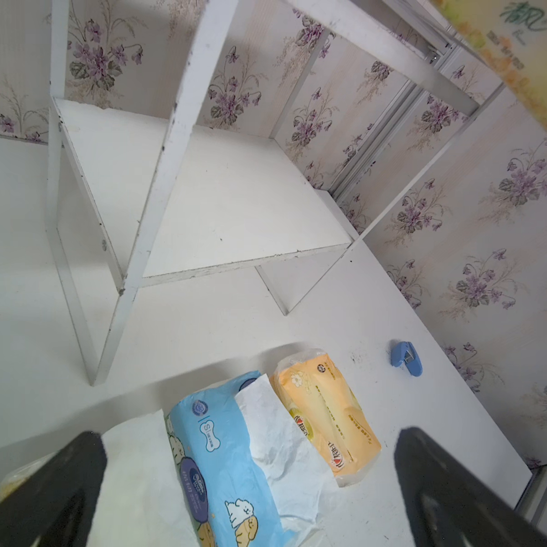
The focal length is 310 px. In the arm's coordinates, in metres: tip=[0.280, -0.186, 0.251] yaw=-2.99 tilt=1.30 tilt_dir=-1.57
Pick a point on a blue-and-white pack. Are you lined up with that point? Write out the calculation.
Blue-and-white pack: pixel (223, 455)
Going straight down, the gripper lands at: (123, 532)
Gap right in the picture: about 0.065 m
Gap up in the picture: about 0.050 m
Picture right, in the arm's axes = (cos(yaw), sin(yaw)) = (cos(-2.99), sin(-2.99)) = (-0.989, -0.151)
Picture up, in the arm's axes = (-sin(yaw), cos(yaw)) = (0.151, -0.989)
Move = gap right * picture right + gap up * picture up = 0.065 * (-0.989, -0.151) + 0.050 * (0.151, -0.989) = (-0.057, -0.059) m
New position = tip + move = (0.280, -0.186) + (-0.057, -0.059) = (0.223, -0.245) m
Length of the move = sqrt((-0.057)^2 + (-0.059)^2) = 0.082 m
Lined up (within 0.02 m)? 0.082 >= 0.02, so no
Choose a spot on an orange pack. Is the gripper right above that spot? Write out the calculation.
Orange pack: pixel (327, 411)
Going straight down, the gripper lands at: (123, 532)
Gap right in the picture: about 0.211 m
Gap up in the picture: about 0.121 m
Picture right, in the arm's axes = (cos(yaw), sin(yaw)) = (cos(-2.99), sin(-2.99)) = (-0.989, -0.151)
Picture up, in the arm's axes = (-sin(yaw), cos(yaw)) = (0.151, -0.989)
Move = gap right * picture right + gap up * picture up = 0.211 * (-0.989, -0.151) + 0.121 * (0.151, -0.989) = (-0.190, -0.152) m
New position = tip + move = (0.280, -0.186) + (-0.190, -0.152) = (0.090, -0.338) m
Length of the move = sqrt((-0.190)^2 + (-0.152)^2) = 0.243 m
Lined up (within 0.02 m)? 0.243 >= 0.02, so no
